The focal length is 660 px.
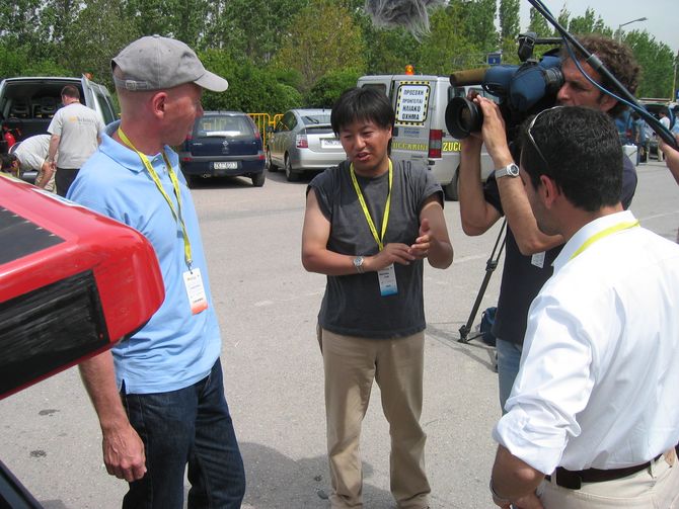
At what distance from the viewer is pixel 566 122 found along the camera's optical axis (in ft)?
5.10

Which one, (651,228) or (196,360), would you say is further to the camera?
(651,228)

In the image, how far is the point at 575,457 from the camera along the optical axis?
1507 mm

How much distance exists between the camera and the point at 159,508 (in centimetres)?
209

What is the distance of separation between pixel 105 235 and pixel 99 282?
3.1 inches

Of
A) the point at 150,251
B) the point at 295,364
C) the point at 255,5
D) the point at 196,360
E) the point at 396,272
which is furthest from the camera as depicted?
the point at 255,5

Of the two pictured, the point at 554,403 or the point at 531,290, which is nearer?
the point at 554,403

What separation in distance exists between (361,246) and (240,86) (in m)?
20.6

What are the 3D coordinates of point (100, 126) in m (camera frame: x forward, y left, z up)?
(9.16, 3.29, 1.76)

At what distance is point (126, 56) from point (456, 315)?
13.8 ft

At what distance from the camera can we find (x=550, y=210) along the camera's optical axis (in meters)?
1.61

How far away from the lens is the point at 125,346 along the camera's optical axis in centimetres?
200

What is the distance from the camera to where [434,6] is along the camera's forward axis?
2109mm

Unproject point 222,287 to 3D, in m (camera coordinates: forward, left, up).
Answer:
(6.25, 1.10, -0.31)

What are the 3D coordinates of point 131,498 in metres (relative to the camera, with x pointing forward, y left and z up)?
(2.10, 0.66, -0.77)

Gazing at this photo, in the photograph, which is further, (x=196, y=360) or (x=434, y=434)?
(x=434, y=434)

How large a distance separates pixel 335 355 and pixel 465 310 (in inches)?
128

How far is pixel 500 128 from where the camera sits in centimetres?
229

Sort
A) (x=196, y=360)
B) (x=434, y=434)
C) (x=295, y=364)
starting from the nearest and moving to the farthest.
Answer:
(x=196, y=360), (x=434, y=434), (x=295, y=364)

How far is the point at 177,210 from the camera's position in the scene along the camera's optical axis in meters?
2.15

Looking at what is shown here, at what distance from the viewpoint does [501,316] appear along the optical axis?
8.25 feet

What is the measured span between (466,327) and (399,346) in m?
2.36

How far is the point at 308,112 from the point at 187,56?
12.7m
